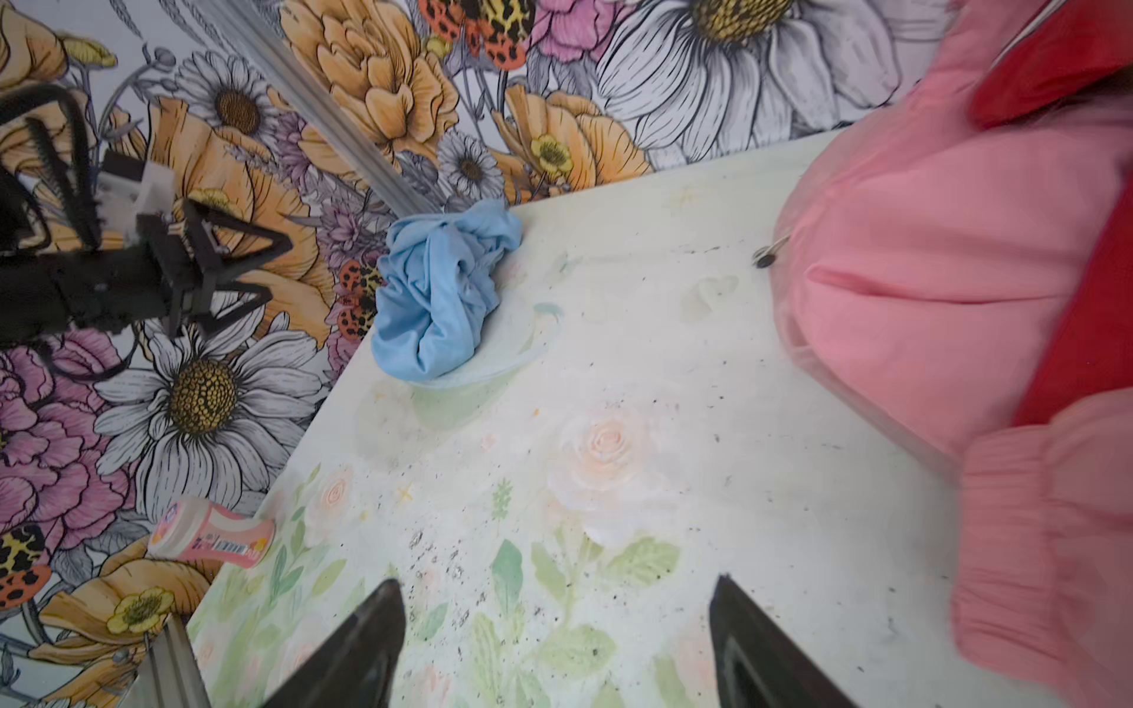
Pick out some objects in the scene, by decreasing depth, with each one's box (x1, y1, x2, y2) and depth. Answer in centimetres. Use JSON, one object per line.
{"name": "blue cloth", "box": [372, 199, 521, 381], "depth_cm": 47.5}
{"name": "pink plastic bottle", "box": [149, 496, 274, 568], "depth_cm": 46.0}

